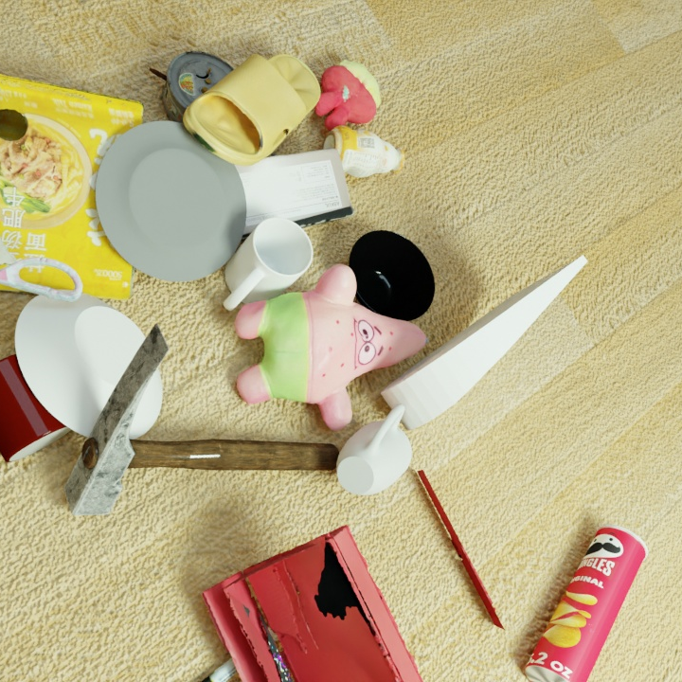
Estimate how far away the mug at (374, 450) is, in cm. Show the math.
Opposite edges: (403, 405), (345, 489)
Real size ≈ 11.4 cm
Size in pixels = √((403 - 345)² + (489 - 405)²) = 102 px
Focal length ≈ 870 px
Depth = focal length × real size / size in pixels = 870 × 11.4 / 102 = 97.2 cm
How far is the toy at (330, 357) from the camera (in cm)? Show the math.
Opposite edges: (354, 275), (238, 396)
Real size ≈ 19.4 cm
Size in pixels = √((354 - 238)² + (396 - 275)²) = 168 px
Depth = focal length × real size / size in pixels = 870 × 19.4 / 168 = 100.5 cm
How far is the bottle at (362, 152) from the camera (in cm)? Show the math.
Opposite edges: (324, 140), (400, 167)
Real size ≈ 10.7 cm
Size in pixels = √((400 - 324)² + (167 - 140)²) = 81 px
Depth = focal length × real size / size in pixels = 870 × 10.7 / 81 = 114.9 cm
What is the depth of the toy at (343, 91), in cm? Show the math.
Opposite edges: (344, 60), (344, 125)
Real size ≈ 8.9 cm
Size in pixels = 125 - 60 = 65 px
Depth = focal length × real size / size in pixels = 870 × 8.9 / 65 = 119.1 cm
